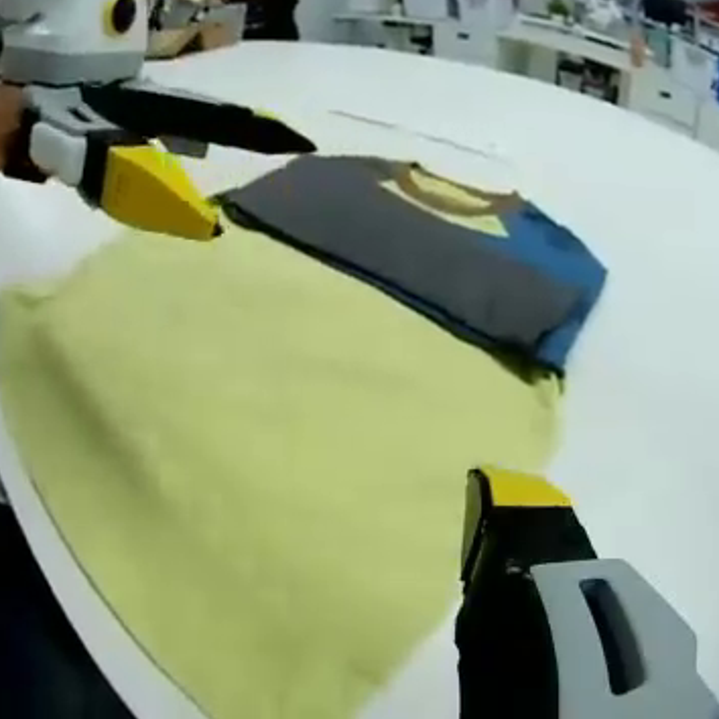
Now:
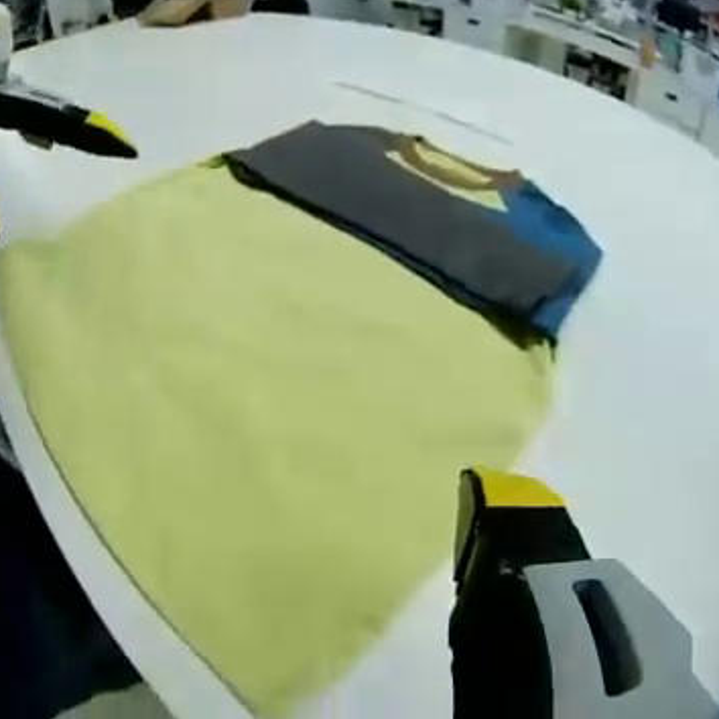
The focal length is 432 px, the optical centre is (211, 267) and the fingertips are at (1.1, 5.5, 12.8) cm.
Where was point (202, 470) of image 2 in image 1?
[199, 526]
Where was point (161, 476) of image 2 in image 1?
[157, 533]
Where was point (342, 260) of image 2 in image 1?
[340, 302]
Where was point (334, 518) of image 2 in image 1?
[335, 572]
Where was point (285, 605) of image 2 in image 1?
[287, 658]
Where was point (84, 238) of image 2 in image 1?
[75, 288]
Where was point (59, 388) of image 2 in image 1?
[56, 446]
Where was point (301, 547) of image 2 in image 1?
[302, 601]
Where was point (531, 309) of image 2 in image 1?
[536, 342]
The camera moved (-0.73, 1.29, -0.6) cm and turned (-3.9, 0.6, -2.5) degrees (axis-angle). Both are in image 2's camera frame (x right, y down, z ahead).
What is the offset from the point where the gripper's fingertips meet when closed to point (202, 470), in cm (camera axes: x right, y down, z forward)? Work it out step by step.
Match in image 1: (199, 526)
Lens distortion: too large to triangulate
Depth ≈ 18.3 cm
Right of the camera ≈ -0.4 cm
Down from the camera ≈ 9.4 cm
From the fingertips = (right, down, depth) - fingertips = (-0.4, 9.4, 18.3) - (1.1, 5.5, 12.8) = (-1.5, 3.9, 5.5) cm
Would closing now pinch that exact spot? no
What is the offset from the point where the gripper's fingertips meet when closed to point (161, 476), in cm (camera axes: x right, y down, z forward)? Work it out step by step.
Match in image 1: (157, 533)
Lens distortion: too large to triangulate
Depth ≈ 18.3 cm
Right of the camera ≈ -2.3 cm
Down from the camera ≈ 9.7 cm
From the fingertips = (right, down, depth) - fingertips = (-2.3, 9.7, 18.3) - (1.1, 5.5, 12.8) = (-3.4, 4.2, 5.5) cm
Would closing now pinch that exact spot? no
